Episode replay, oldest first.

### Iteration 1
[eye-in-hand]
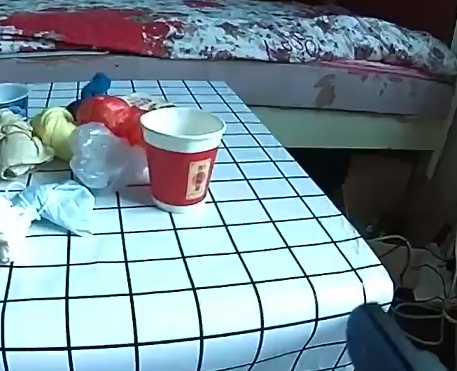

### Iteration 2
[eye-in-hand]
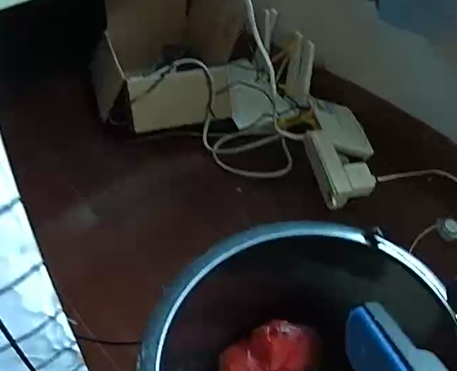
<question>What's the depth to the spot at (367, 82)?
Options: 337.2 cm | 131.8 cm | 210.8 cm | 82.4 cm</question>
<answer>82.4 cm</answer>
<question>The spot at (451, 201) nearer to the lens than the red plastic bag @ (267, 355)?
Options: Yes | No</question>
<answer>No</answer>
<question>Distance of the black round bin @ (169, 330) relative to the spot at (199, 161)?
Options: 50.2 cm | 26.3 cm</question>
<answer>50.2 cm</answer>
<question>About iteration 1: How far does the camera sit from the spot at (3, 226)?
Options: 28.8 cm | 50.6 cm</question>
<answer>28.8 cm</answer>
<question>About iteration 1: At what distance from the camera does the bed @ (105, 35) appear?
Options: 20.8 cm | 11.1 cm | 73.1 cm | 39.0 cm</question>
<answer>73.1 cm</answer>
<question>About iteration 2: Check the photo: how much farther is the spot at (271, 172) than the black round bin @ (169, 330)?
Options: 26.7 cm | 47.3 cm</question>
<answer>47.3 cm</answer>
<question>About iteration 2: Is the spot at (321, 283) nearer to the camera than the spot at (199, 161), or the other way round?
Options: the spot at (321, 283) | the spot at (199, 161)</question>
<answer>the spot at (321, 283)</answer>
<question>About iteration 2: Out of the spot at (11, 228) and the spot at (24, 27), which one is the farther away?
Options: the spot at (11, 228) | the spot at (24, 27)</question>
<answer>the spot at (24, 27)</answer>
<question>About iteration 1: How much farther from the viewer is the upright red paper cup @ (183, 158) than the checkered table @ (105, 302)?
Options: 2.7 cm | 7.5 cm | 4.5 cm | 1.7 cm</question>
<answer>7.5 cm</answer>
